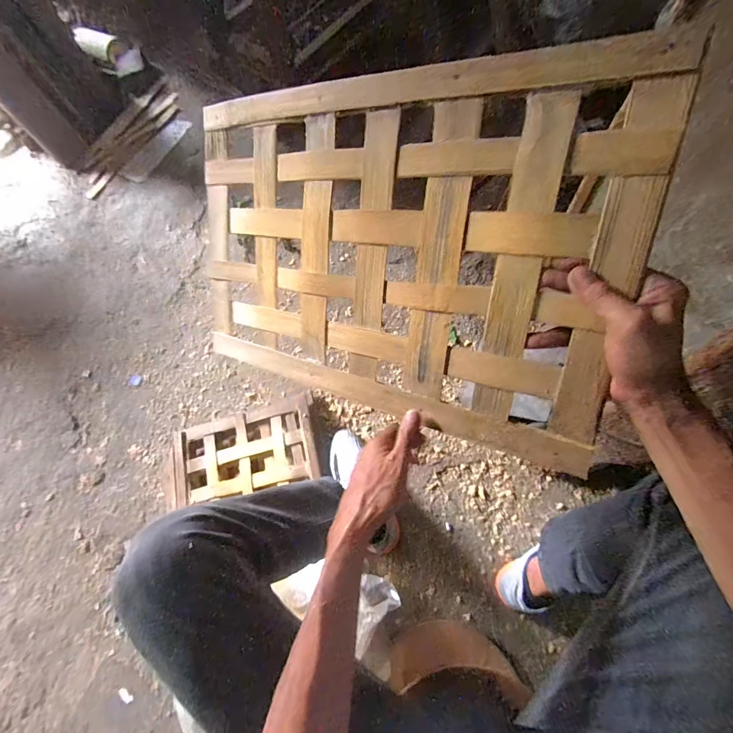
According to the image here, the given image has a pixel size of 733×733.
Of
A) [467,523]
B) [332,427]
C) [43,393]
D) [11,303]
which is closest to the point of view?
[467,523]

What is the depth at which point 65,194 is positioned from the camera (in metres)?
1.230

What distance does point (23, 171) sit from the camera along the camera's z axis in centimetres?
126.1

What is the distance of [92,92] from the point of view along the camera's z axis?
1.219 meters

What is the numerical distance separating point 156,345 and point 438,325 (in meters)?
0.954

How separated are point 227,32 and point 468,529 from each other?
170.0cm

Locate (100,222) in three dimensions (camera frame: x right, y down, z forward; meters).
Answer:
(-0.865, -0.467, 1.182)

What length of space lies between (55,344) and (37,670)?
79.8 cm

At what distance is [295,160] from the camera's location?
0.440 meters

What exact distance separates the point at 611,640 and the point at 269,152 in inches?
27.49

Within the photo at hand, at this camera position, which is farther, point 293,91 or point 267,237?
point 267,237

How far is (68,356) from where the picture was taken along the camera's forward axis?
3.456ft

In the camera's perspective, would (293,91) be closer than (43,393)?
Yes

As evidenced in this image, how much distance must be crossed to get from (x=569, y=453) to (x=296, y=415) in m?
0.647

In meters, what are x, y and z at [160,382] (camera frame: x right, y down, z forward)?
(-0.569, 0.045, 1.002)

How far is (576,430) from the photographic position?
13.47 inches

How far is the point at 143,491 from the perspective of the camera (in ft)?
2.936

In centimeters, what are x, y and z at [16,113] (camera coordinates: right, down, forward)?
(-105.7, -76.2, 109.6)

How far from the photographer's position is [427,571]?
783mm

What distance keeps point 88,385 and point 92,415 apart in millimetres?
93

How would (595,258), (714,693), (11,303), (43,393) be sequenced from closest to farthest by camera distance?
(595,258), (714,693), (43,393), (11,303)

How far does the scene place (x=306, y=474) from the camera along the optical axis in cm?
82.7

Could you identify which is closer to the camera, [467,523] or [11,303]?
[467,523]
